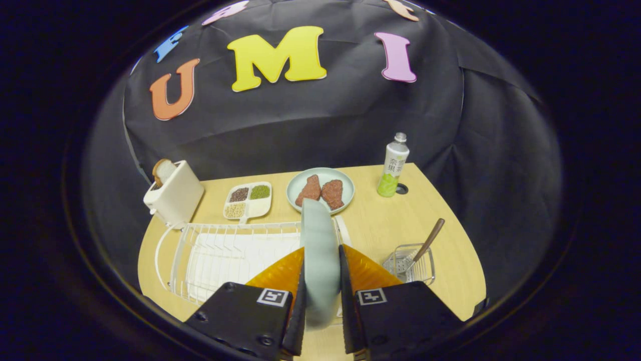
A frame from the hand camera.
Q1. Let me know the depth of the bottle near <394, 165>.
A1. The depth is 39.3 cm.

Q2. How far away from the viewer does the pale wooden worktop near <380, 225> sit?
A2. That's 39.1 cm.

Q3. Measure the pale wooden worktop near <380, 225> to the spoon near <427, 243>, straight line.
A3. Looks like 17.2 cm.

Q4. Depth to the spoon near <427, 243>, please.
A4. Roughly 22.3 cm from the viewpoint.

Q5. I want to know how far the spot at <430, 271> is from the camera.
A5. Estimated at 25.6 cm.

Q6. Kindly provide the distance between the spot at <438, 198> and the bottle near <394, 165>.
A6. Around 24.1 cm.

